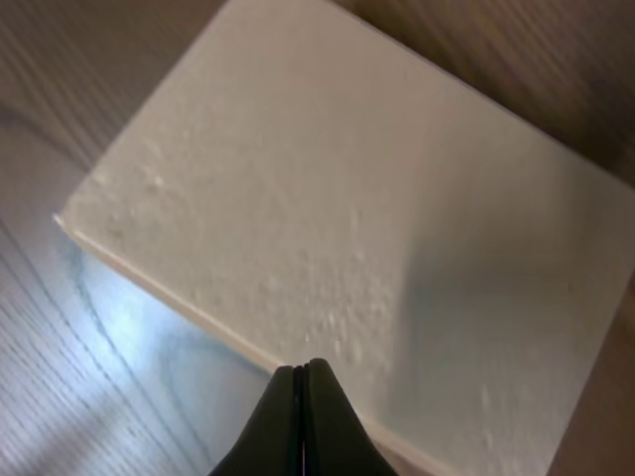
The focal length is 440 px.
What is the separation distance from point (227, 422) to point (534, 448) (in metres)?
0.197

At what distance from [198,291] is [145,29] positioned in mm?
214

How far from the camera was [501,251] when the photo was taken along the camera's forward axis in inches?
6.99

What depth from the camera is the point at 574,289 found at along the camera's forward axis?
0.178 m

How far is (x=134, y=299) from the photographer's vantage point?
0.953 feet

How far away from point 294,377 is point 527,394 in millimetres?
120

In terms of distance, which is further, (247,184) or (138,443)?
(138,443)

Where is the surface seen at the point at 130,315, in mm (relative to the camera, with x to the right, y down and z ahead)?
(-125, 52, 291)

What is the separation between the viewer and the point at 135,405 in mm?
293

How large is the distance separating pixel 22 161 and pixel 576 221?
0.324 meters

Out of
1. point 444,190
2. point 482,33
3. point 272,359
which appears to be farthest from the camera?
point 482,33

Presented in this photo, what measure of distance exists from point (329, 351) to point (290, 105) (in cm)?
9.6

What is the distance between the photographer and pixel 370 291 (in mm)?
165

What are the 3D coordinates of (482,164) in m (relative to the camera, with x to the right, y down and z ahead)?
(0.067, -0.030, 0.182)

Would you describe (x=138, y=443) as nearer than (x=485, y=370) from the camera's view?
No

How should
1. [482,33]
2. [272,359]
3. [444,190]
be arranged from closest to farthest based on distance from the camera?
[272,359]
[444,190]
[482,33]

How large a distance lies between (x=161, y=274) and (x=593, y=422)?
0.949 feet

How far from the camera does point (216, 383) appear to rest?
0.292m

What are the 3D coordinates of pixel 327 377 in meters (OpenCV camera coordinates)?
(0.002, 0.026, 0.084)

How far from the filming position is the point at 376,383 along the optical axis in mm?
159

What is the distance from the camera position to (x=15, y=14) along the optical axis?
0.285 meters

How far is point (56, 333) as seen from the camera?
0.957 ft

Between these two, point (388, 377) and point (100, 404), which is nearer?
point (388, 377)
